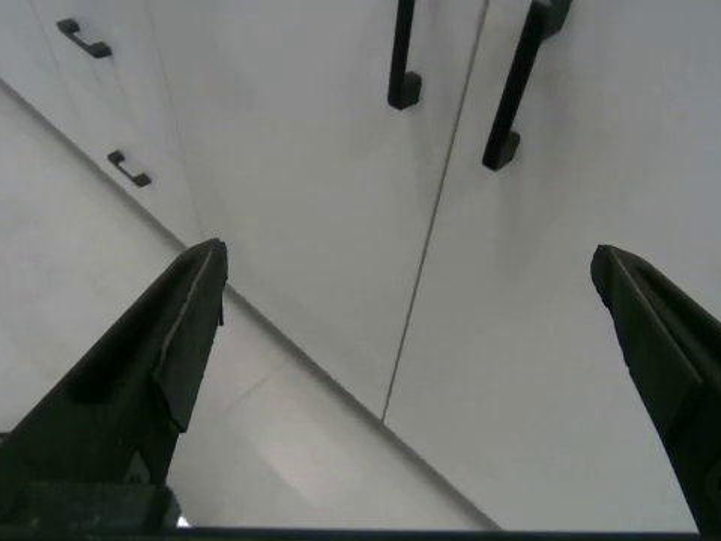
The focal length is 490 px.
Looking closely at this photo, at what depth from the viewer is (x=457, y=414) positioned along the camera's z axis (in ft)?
1.809

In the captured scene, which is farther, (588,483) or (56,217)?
(56,217)

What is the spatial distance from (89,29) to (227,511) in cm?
70.2

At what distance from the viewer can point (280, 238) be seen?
0.616 m

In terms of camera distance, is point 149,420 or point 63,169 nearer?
point 149,420

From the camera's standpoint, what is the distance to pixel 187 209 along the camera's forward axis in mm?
788

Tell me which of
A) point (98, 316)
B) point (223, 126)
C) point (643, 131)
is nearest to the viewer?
point (643, 131)

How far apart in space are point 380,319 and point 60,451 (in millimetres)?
491

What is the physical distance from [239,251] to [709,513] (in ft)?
2.278

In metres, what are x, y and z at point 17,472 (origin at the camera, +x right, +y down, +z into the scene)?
(-0.044, 0.026, 0.065)

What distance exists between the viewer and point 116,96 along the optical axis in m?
0.744

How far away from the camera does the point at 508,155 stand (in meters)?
0.312

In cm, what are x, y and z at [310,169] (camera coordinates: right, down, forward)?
(-5.0, -10.1, 49.3)

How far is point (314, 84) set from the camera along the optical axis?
420 millimetres

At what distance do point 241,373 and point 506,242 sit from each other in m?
0.614

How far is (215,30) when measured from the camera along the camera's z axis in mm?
478

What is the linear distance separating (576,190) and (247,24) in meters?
0.320

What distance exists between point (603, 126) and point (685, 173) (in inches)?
1.96

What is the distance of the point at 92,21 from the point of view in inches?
26.05

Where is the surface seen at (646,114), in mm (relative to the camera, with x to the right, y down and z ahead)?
(151, -82, 254)

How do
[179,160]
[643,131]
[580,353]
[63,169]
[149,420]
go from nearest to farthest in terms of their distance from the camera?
[149,420], [643,131], [580,353], [179,160], [63,169]

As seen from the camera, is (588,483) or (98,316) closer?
(588,483)

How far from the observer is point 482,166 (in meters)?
0.345
